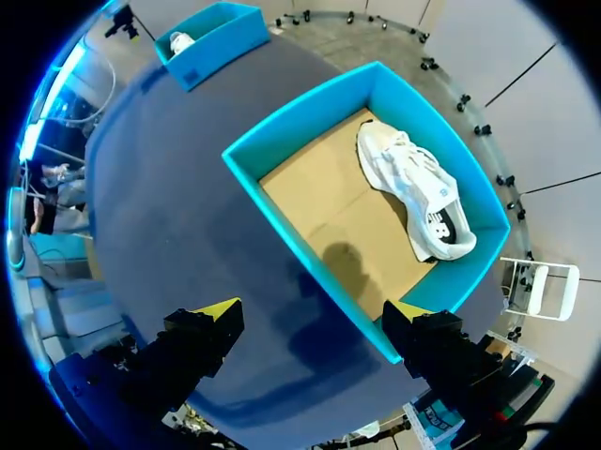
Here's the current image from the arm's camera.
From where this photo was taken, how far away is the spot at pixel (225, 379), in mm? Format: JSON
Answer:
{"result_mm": 352}
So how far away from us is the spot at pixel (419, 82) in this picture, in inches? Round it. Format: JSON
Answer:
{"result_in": 46}
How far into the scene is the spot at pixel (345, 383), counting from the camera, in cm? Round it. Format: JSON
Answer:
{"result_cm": 35}
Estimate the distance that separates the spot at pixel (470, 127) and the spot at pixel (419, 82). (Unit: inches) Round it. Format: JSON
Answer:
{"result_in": 24}
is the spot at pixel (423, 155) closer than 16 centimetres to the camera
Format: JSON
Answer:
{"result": false}
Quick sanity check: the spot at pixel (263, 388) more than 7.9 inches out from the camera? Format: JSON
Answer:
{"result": true}
